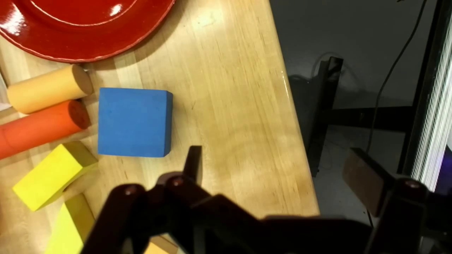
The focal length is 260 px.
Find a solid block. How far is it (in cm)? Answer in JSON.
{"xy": [132, 121], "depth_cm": 28.9}
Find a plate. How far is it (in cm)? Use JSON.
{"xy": [86, 43], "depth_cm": 31.1}
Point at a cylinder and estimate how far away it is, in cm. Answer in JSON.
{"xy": [39, 128], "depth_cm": 28.9}
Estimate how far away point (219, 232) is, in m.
0.082
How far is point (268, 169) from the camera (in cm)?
33.6
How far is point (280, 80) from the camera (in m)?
0.337
